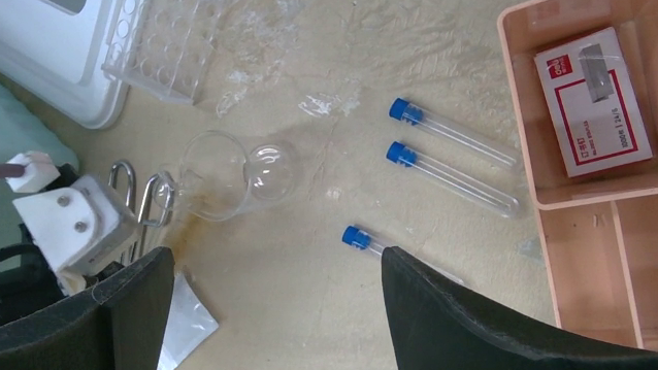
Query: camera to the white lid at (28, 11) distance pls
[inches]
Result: 17.2
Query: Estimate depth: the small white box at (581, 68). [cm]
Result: 22.9
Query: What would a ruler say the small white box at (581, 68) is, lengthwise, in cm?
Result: 6.7
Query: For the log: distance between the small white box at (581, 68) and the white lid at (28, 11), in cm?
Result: 47.1
